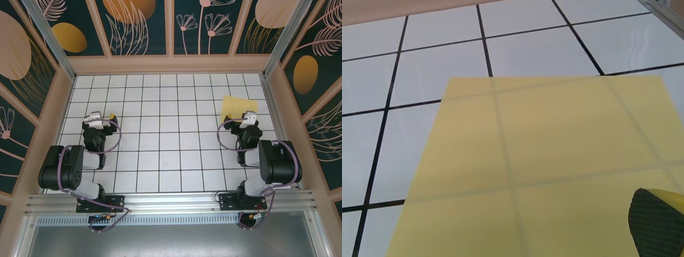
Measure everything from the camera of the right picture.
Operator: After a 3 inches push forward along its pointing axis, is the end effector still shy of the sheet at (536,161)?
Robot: Yes.
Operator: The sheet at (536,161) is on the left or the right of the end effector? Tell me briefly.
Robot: Easy: right.
